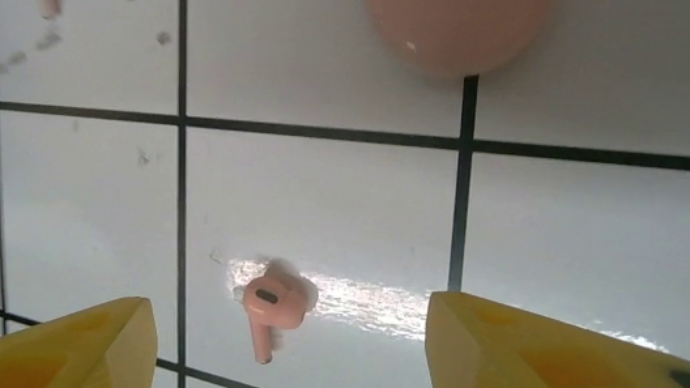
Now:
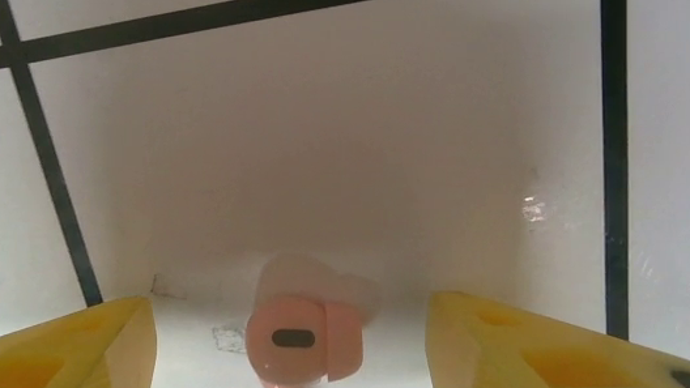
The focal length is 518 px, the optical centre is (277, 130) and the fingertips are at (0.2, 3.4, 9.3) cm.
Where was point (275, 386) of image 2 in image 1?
[254, 322]
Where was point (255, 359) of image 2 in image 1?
[246, 304]
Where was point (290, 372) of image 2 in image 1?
[263, 316]
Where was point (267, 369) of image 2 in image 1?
[252, 310]
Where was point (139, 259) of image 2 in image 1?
[209, 237]
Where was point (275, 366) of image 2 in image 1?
[256, 310]
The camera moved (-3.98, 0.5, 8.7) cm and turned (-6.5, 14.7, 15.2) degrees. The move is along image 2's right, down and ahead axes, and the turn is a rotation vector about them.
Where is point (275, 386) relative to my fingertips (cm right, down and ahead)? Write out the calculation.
Match in image 1: (254, 322)
Lens distortion: small
Corrected for the turn = (254, 322) rotated by (6.5, -14.7, -15.2) degrees = (166, 280)
Shift in x = 166 - 275 = -109 px
Pixels from centre = 166 - 277 = -111 px
Depth = (focal length * move right - pixels from centre * move ahead) / shift = (518 * (-3.98) - (-111) * 8.7) / (-109) = (-2061.64 - (-965.7)) / (-109) = -1095.94 / (-109) = 10.1 cm
Right of the camera = (x - centre x) * depth / focal length = (275 - 277) * 10.1 / 518 = 0.0 cm
Down from the camera = (y - centre y) * depth / focal length = (386 - 130) * 10.1 / 518 = 5.0 cm
Offset = (right, down, depth) - fingertips = (0.0, 5.0, 10.1) - (0.2, 3.4, 9.3) = (-0.2, 1.6, 0.8) cm
Is that point where the fingertips would close? maybe
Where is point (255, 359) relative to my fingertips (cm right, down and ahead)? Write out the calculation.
Match in image 1: (246, 304)
Lens distortion: small
Corrected for the turn = (246, 304) rotated by (6.5, -14.7, -15.2) degrees = (153, 266)
Shift in x = 153 - 255 = -102 px
Pixels from centre = 153 - 277 = -124 px
Depth = (focal length * move right - pixels from centre * move ahead) / shift = (518 * (-3.98) - (-124) * 8.7) / (-102) = (-2061.64 - (-1078.8)) / (-102) = -982.84 / (-102) = 9.6 cm
Right of the camera = (x - centre x) * depth / focal length = (255 - 277) * 9.6 / 518 = -0.4 cm
Down from the camera = (y - centre y) * depth / focal length = (359 - 130) * 9.6 / 518 = 4.2 cm
Offset = (right, down, depth) - fingertips = (-0.4, 4.2, 9.6) - (0.2, 3.4, 9.3) = (-0.6, 0.8, 0.3) cm
Is that point where the fingertips would close? yes
